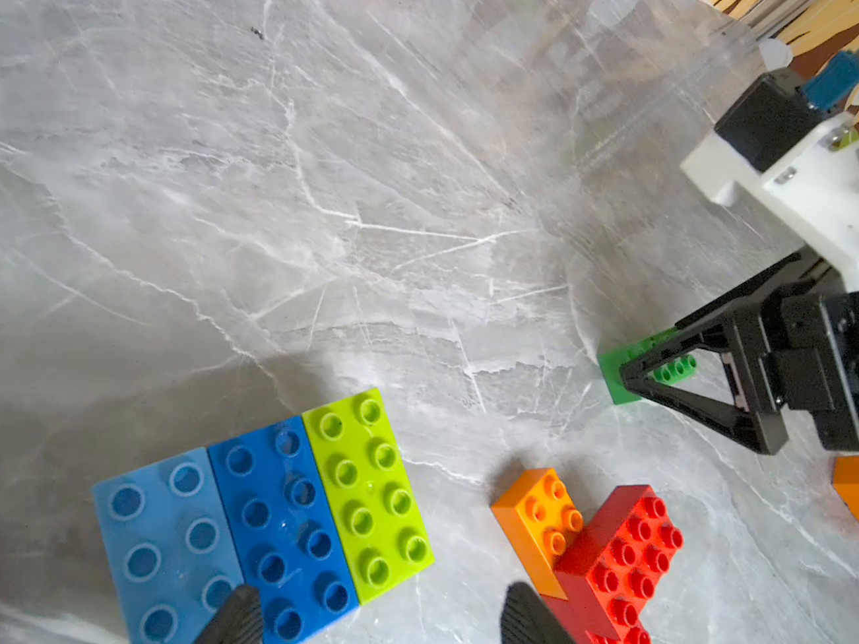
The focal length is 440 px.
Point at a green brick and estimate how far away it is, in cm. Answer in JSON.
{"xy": [381, 530], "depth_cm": 15.6}
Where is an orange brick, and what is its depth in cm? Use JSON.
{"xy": [540, 519], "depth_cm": 21.1}
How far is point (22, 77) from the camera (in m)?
0.178
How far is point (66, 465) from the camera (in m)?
0.154
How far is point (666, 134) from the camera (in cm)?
40.1
